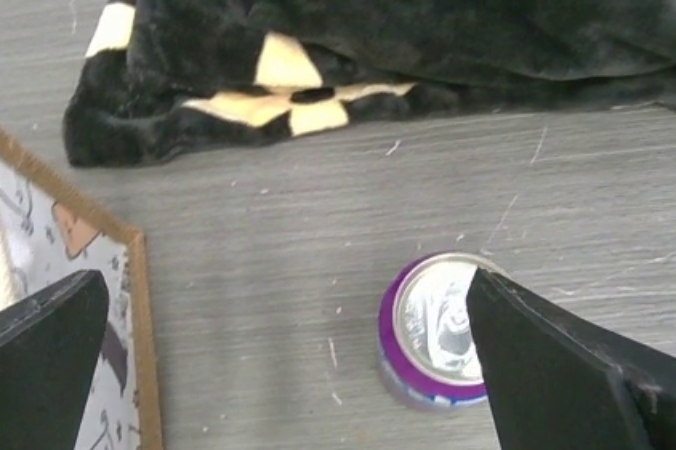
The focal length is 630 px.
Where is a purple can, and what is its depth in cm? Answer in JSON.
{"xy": [428, 354], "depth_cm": 25.3}
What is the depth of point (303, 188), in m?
0.407
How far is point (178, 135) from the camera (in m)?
0.407
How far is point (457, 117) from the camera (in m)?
0.413
